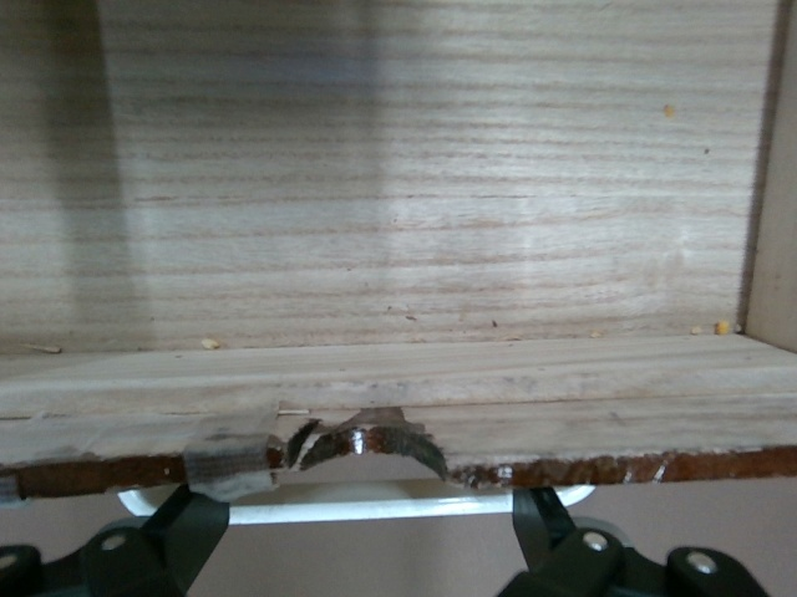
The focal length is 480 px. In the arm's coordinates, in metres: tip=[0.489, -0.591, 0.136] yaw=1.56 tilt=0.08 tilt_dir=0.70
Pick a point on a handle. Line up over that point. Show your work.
Handle: at (363, 504)
Going straight down, the gripper lands at: (373, 438)
Error right in the picture ≈ -0.005 m
Error up in the picture ≈ -0.027 m
Picture right, in the arm's axes = (cos(yaw), sin(yaw)) = (cos(1.56), sin(1.56)) = (0.011, 1.000)
Picture up, in the arm's axes = (-sin(yaw), cos(yaw)) = (-1.000, 0.011)
Move = error right · picture right + error up · picture up = -0.005 · (0.011, 1.000) + (-0.027) · (-1.000, 0.011) = (0.027, -0.005) m
Target = tip + move = (0.489, -0.591) + (0.027, -0.005) = (0.516, -0.596) m
Length of the move = √(0.027² + (-0.005)²) = 0.027 m
Lined up already (within 0.02 m)? 0.027 ≥ 0.02, so no
